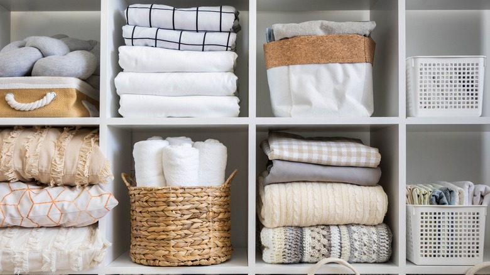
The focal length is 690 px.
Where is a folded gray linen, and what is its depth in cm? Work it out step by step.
Pixel: (320, 173)
Endpoints: (267, 169), (381, 176)
Apparent size = √((381 − 267)² + (176 − 169)²) = 114 px
Physical size ≈ 27.1 cm
Depth = focal length × physical size ÷ apparent size = 690 × 27.1 ÷ 114 = 164.0 cm
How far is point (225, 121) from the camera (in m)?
1.62
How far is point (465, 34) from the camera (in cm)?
190.2
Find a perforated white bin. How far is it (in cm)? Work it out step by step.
Pixel: (445, 234)
Endpoints: (406, 235), (484, 233)
Apparent size = √((484 − 406)² + (235 − 233)²) = 78 px
Physical size ≈ 18.3 cm
Depth = focal length × physical size ÷ apparent size = 690 × 18.3 ÷ 78 = 161.9 cm
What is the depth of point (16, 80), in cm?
161.8
